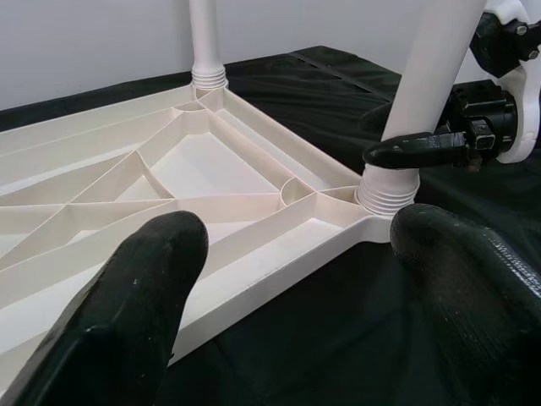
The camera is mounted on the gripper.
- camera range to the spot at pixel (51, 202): 27 cm
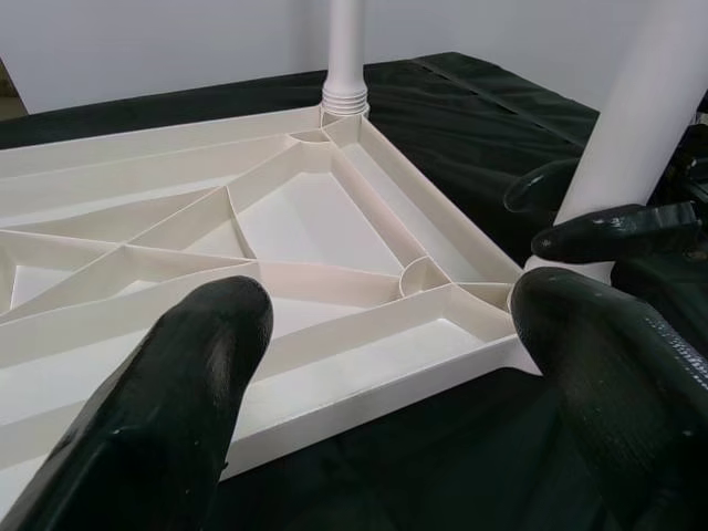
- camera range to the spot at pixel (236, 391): 8 cm
